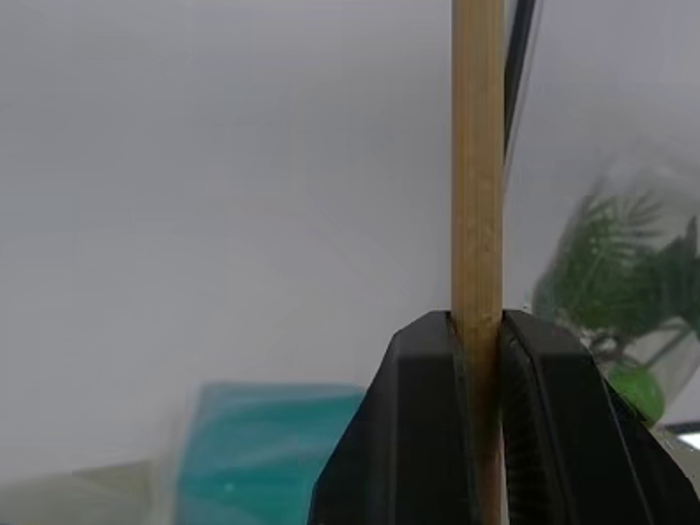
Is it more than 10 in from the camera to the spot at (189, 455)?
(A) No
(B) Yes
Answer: (B) Yes
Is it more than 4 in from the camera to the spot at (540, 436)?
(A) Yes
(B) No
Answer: (B) No
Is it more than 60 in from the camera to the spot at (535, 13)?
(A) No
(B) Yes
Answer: (A) No
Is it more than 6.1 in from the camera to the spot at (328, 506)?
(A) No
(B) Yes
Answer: (A) No
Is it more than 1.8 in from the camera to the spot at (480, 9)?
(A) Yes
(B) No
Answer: (A) Yes
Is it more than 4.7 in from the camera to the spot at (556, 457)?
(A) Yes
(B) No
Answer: (B) No
